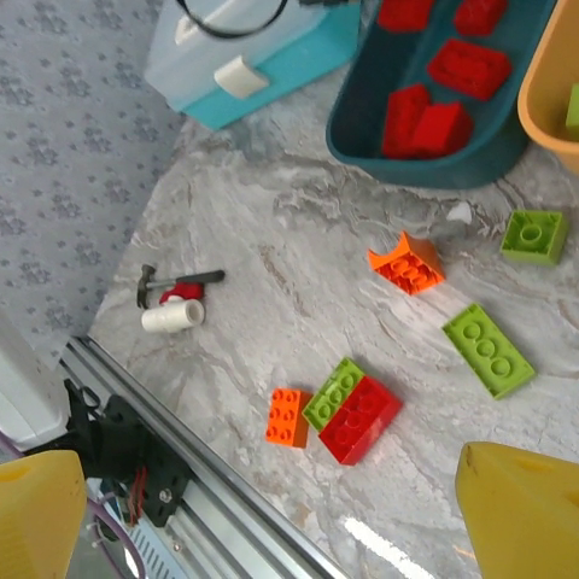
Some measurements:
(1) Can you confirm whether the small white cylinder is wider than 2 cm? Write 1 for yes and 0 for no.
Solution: 1
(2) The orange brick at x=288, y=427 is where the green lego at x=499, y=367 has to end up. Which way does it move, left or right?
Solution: Left
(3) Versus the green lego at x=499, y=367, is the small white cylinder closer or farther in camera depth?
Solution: Farther
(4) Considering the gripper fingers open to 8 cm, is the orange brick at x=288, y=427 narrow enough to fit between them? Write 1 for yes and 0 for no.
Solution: 1
